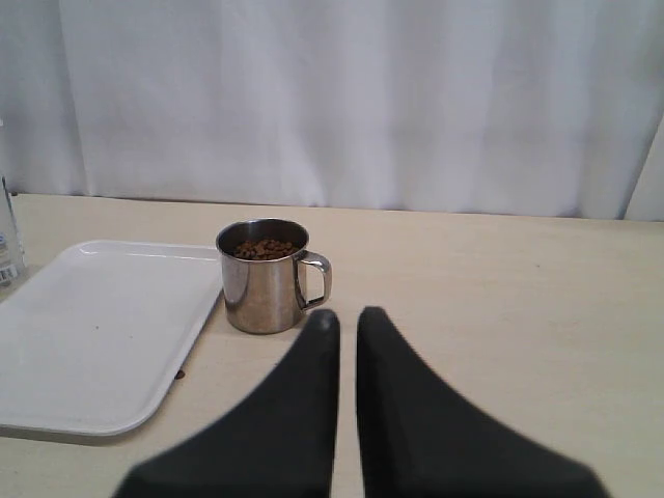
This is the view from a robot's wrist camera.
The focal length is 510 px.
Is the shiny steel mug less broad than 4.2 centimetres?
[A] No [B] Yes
A
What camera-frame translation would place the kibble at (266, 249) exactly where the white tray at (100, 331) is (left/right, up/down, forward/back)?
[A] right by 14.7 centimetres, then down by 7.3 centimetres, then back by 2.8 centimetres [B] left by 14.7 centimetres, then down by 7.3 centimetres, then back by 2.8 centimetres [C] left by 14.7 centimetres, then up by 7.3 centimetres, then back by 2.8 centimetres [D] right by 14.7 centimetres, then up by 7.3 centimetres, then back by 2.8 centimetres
B
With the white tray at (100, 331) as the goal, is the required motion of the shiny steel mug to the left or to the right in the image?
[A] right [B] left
B
